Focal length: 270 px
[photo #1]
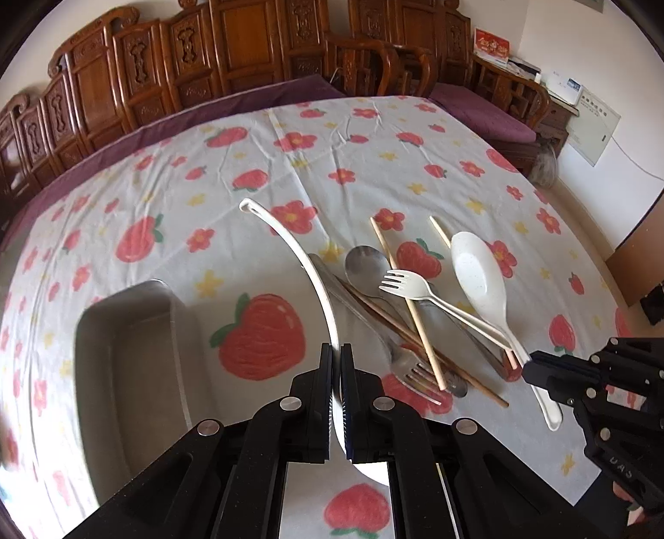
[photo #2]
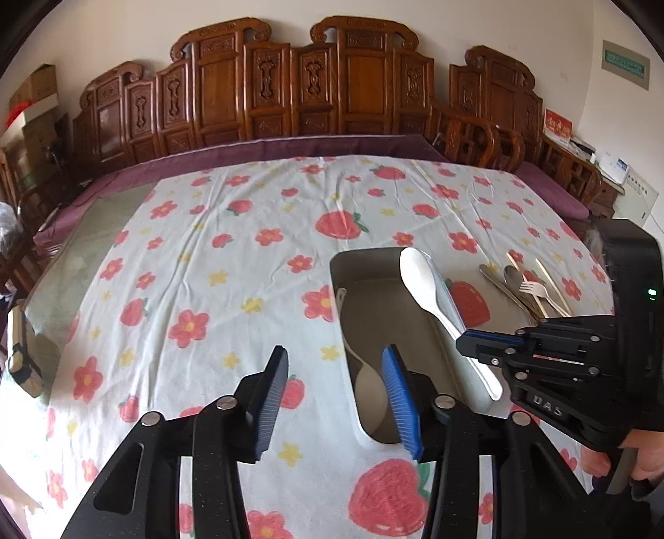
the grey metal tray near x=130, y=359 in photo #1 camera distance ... 19 cm
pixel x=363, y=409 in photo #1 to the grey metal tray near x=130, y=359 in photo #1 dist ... 24 cm
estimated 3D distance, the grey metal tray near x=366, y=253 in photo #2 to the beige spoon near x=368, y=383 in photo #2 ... 15 cm
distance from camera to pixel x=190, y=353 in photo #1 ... 18 cm
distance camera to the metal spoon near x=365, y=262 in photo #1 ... 24 cm
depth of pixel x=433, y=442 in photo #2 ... 6 cm
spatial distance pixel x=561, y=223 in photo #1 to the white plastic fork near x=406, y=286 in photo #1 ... 35 cm
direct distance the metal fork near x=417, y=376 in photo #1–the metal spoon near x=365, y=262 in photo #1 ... 11 cm
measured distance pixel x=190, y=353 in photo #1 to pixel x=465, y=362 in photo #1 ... 23 cm
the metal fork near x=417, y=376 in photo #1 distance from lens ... 20 cm
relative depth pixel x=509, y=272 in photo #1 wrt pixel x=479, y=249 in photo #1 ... 12 cm
